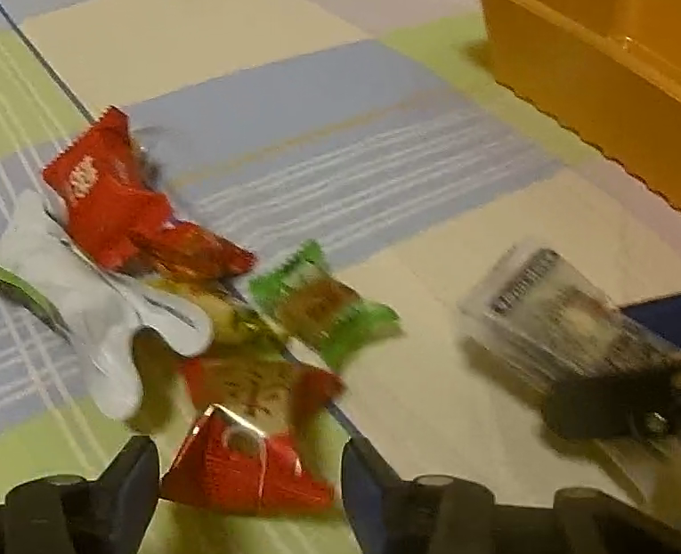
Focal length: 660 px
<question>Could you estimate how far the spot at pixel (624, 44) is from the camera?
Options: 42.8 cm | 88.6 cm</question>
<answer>42.8 cm</answer>
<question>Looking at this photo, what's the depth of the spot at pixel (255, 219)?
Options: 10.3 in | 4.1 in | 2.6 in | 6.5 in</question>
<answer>10.3 in</answer>
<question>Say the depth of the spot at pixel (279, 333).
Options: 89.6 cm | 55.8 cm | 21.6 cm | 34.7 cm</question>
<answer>21.6 cm</answer>
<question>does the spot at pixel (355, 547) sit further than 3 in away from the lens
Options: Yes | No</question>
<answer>Yes</answer>
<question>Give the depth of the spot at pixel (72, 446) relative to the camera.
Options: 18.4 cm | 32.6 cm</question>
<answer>18.4 cm</answer>
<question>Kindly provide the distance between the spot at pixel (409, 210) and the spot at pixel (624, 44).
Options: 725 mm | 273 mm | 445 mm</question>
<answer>273 mm</answer>
